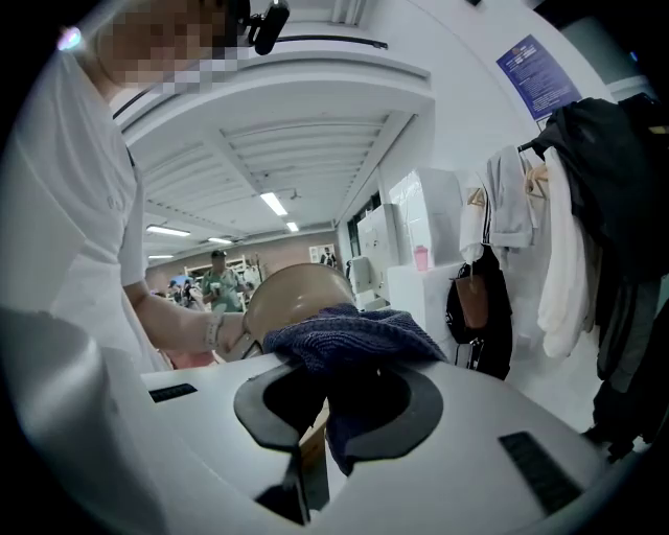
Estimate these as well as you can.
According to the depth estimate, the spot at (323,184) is 2.877 meters from the camera.
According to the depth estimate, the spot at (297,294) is 0.116 meters from the camera.
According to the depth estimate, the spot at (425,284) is 0.844 meters from the camera.
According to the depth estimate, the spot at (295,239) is 4.641 meters from the camera.
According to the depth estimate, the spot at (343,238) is 4.523 meters from the camera.
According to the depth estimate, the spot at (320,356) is 0.075 meters from the camera.
